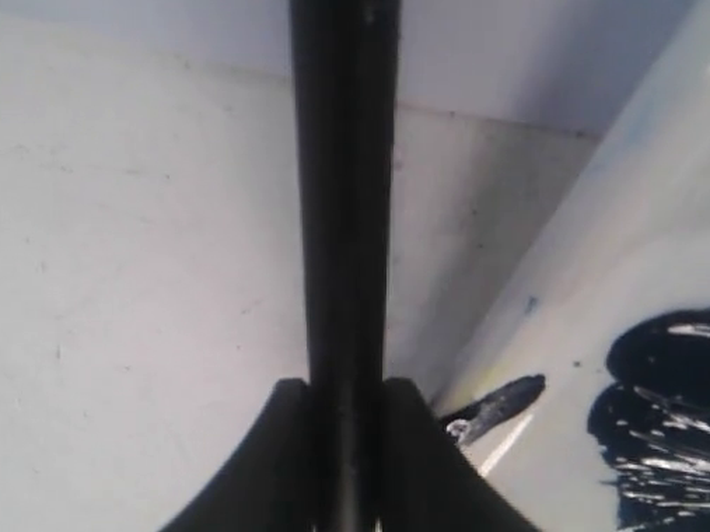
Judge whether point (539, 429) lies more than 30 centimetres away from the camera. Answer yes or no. No.
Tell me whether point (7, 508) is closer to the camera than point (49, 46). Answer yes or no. No.
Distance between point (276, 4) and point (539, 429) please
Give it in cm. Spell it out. Nine centimetres.
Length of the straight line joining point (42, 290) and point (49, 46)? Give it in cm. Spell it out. Six centimetres.
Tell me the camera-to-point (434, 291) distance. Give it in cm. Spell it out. Twelve centimetres.
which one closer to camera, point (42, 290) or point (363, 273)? Point (363, 273).
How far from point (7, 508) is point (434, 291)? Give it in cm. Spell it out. Sixteen centimetres.
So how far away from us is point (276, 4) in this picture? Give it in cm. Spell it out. Ten centimetres.
